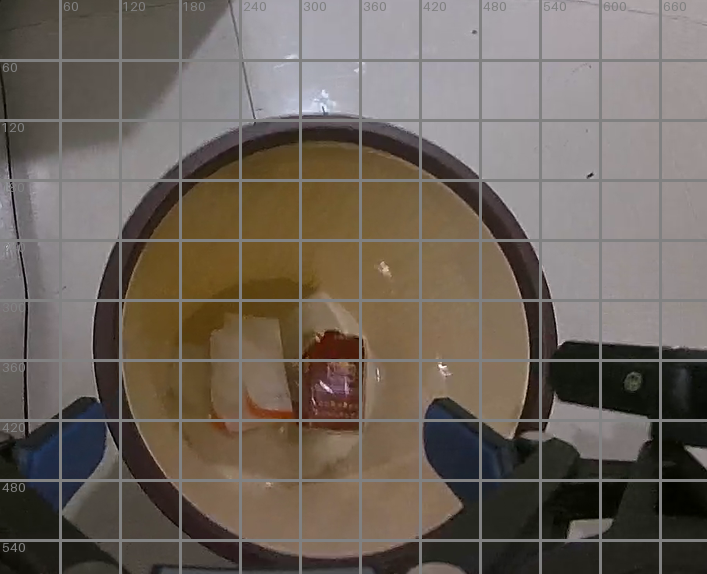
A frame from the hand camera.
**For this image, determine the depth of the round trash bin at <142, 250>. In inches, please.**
10.9in

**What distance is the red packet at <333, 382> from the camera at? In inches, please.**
20.1in

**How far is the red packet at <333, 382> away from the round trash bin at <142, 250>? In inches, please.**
10.6in

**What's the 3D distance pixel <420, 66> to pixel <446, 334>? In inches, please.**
15.2in

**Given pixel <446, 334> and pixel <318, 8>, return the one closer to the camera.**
Pixel <446, 334>

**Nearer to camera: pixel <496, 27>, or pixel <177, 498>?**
Pixel <177, 498>

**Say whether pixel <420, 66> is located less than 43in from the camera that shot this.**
Yes

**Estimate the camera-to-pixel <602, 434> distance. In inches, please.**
24.2in

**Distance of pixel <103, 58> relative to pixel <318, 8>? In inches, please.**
10.4in

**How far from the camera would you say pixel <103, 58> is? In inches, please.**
22.1in

